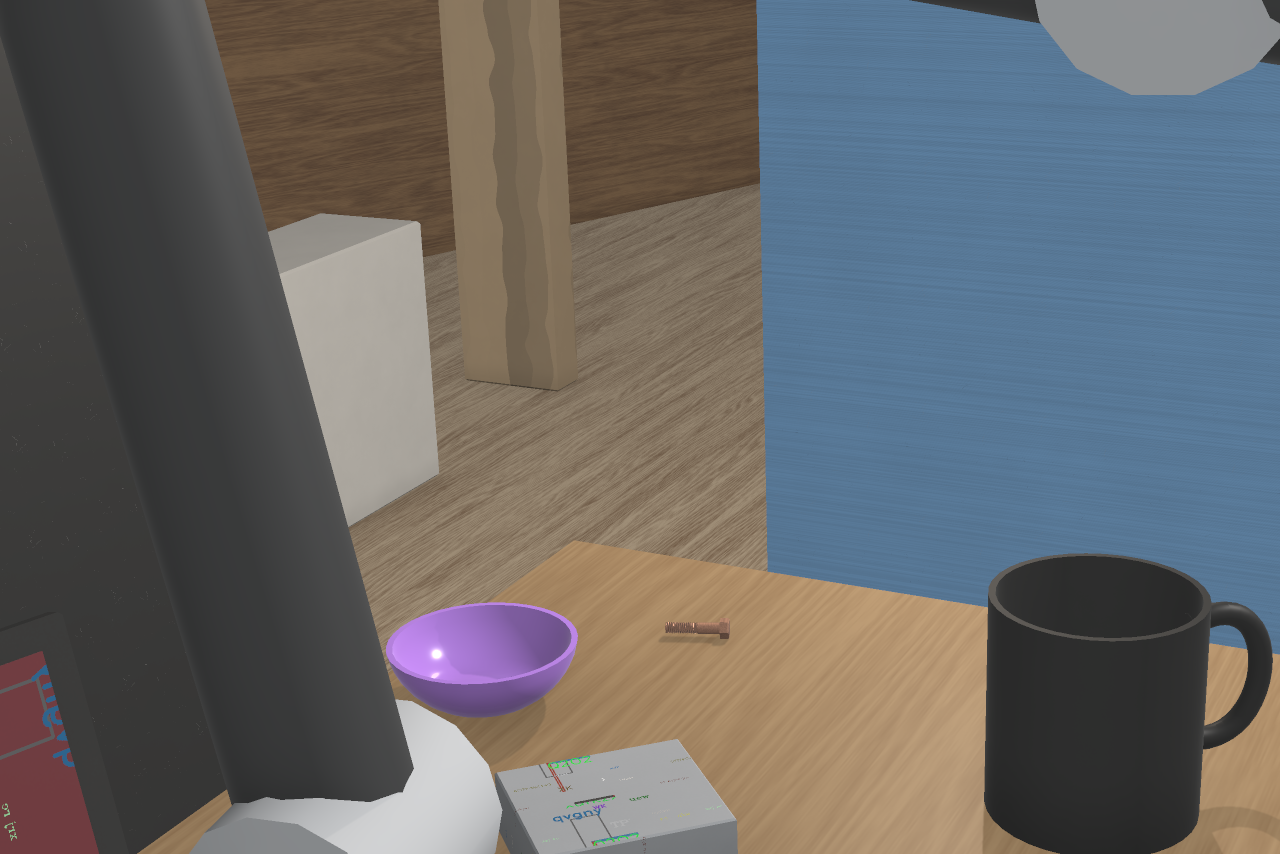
- Pick the nearer of the bolt located at [701, 628] and the mug located at [1105, 703].
- The mug
- Tell me how much more distant pixel [893, 58] is than the bowl located at [482, 657]. Answer in inches.
- 11.6 inches
- does the camera sit more than 200 inches from pixel [644, 305]
Return a boolean.
- False
- Estimate the distance between the camera and pixel [165, 139]. Answer in inches.
- 21.5 inches
- What is the true 3D distance from the bolt located at [701, 628] to the mug located at [1105, 703] in inches?
- 10.8 inches
